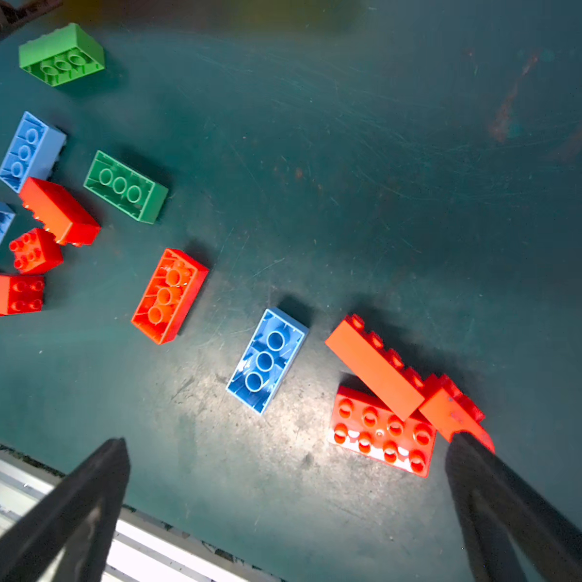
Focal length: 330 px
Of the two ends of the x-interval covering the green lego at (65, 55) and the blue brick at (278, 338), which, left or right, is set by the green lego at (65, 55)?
Left
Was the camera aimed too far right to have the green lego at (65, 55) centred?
Yes
